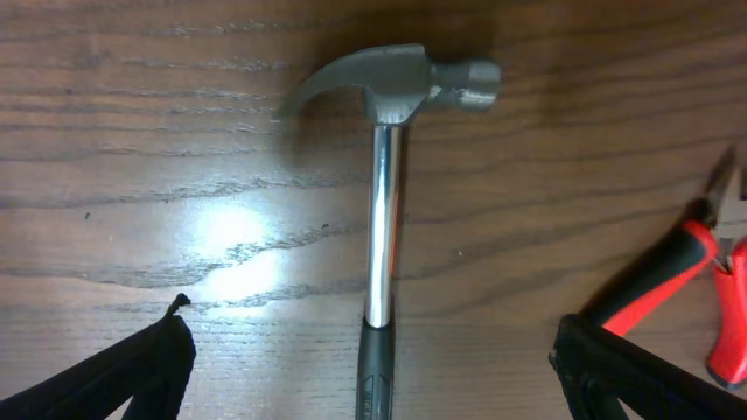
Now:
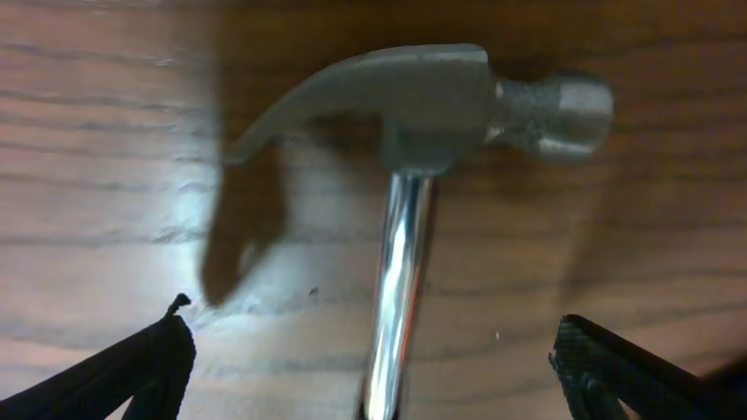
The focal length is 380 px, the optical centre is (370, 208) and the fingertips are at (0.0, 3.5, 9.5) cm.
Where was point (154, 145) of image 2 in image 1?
[218, 123]
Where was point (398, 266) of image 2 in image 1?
[383, 200]
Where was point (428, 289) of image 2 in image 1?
[407, 219]
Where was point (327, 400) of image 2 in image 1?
[338, 320]
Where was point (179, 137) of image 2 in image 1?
[234, 116]
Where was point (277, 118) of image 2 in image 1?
[299, 97]
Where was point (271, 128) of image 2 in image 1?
[296, 105]
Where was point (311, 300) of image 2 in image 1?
[323, 233]
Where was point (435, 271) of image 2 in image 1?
[411, 204]
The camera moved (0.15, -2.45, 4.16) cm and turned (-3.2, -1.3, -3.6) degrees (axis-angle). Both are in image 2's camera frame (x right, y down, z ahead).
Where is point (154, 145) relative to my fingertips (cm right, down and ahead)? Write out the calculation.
Same point in image 1: (218, 123)
Lens distortion: small
Corrected for the turn = (218, 123) rotated by (3.2, 1.3, 3.6) degrees = (232, 92)
Disparity in x = 232 - 154 = 78 px
Pixels from centre = 232 - 370 = -138 px
Depth = (focal length * move right - pixels from centre * move ahead) / disparity = (380 * 0.15 - (-138) * 4.16) / 78 = (57 - (-574.08)) / 78 = 631.08 / 78 = 8.1 cm
Right of the camera = (x - centre x) * depth / focal length = (154 - 370) * 8.1 / 380 = -4.6 cm
Down from the camera = (y - centre y) * depth / focal length = (145 - 208) * 8.1 / 380 = -1.3 cm
From the fingertips = (right, down, depth) - fingertips = (-4.6, -1.3, 8.1) - (0.0, 3.5, 9.5) = (-4.6, -4.8, -1.4) cm
Between the fingers? no
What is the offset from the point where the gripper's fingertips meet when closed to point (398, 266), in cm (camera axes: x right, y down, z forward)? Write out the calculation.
Same point in image 1: (383, 200)
Lens distortion: small
Corrected for the turn = (383, 200) rotated by (3.2, 1.3, 3.6) degrees = (393, 180)
Disparity in y = 180 - 266 = -86 px
Pixels from centre = 180 - 208 = -28 px
Depth = (focal length * move down - pixels from centre * move ahead) / disparity = (380 * (-2.45) - (-28) * 4.16) / (-86) = (-931 - (-116.48)) / (-86) = -814.52 / (-86) = 9.5 cm
Right of the camera = (x - centre x) * depth / focal length = (398 - 370) * 9.5 / 380 = 0.7 cm
Down from the camera = (y - centre y) * depth / focal length = (266 - 208) * 9.5 / 380 = 1.4 cm
From the fingertips = (right, down, depth) - fingertips = (0.7, 1.4, 9.5) - (0.0, 3.5, 9.5) = (0.7, -2.1, 0.0) cm
Between the fingers? no
